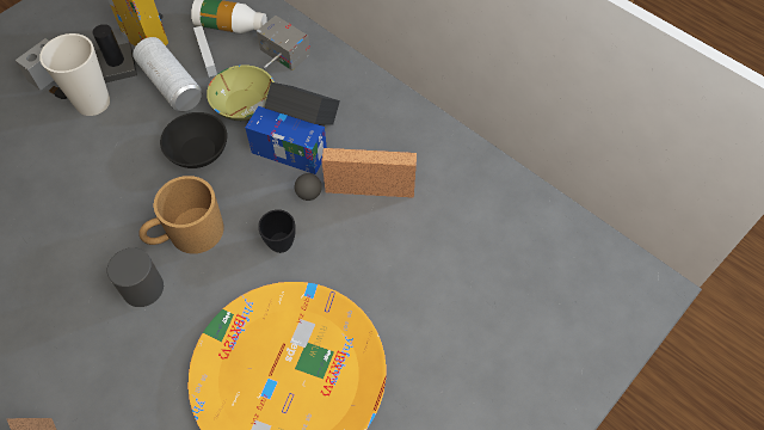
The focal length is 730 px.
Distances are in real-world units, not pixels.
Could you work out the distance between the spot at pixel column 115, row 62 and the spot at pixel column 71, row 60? 3.0 in.
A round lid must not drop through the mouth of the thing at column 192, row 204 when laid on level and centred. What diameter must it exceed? 2.9 in.
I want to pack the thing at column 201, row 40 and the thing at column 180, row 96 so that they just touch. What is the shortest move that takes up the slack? 1.2 in.
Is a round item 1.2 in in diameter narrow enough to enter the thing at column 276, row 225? Yes.
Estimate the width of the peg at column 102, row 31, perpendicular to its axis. 1.2 in.
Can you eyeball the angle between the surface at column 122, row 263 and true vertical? 90 degrees.
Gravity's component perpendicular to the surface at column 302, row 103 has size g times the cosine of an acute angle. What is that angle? 39 degrees.
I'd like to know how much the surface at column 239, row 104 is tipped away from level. 0 degrees.
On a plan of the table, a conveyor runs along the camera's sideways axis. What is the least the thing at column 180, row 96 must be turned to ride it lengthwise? 52 degrees.
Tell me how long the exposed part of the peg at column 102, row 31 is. 2.6 in.
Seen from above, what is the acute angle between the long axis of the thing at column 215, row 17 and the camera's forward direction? 77 degrees.
